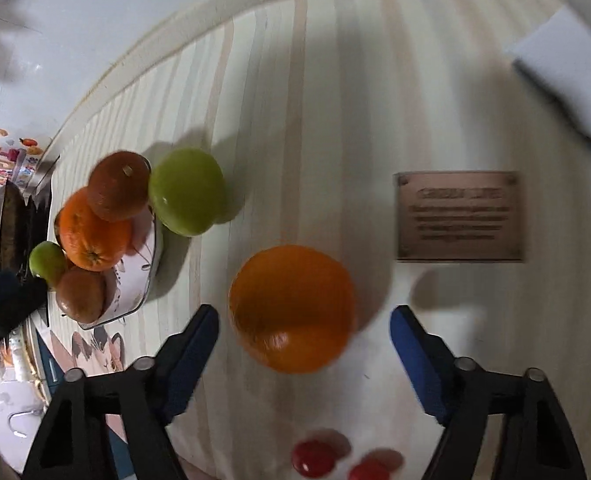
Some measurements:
<question>Where along the depth axis is point x=186, y=187, counting from the camera?
[a] 11.1 inches
[b] 20.3 inches
[c] 6.1 inches</question>
<answer>[c] 6.1 inches</answer>
<question>Distance from camera: which is greater, point x=95, y=337 or point x=303, y=463?
[a] point x=95, y=337
[b] point x=303, y=463</question>
<answer>[a] point x=95, y=337</answer>
<question>Which of point x=384, y=93 and point x=324, y=313 is at the greater distance from the camera?
[a] point x=324, y=313
[b] point x=384, y=93</question>
<answer>[b] point x=384, y=93</answer>
<question>How far does point x=303, y=463 sit from point x=502, y=65?
[a] 2.3 inches
[b] 11.1 inches
[c] 1.1 inches
[d] 5.1 inches</question>
<answer>[b] 11.1 inches</answer>
<question>What depth would a depth sensor at the camera report for point x=397, y=423?
[a] 7.7 inches
[b] 12.1 inches
[c] 4.9 inches
[d] 19.0 inches</question>
<answer>[c] 4.9 inches</answer>
<question>What is the distance between the camera and point x=502, y=65?
[a] 24.0 inches
[b] 4.3 inches
[c] 7.6 inches
[d] 13.5 inches</question>
<answer>[b] 4.3 inches</answer>
<question>In three-dimensional space, how far apart are point x=384, y=93 and point x=397, y=423?
[a] 7.9 inches
[b] 14.9 inches</question>
<answer>[a] 7.9 inches</answer>
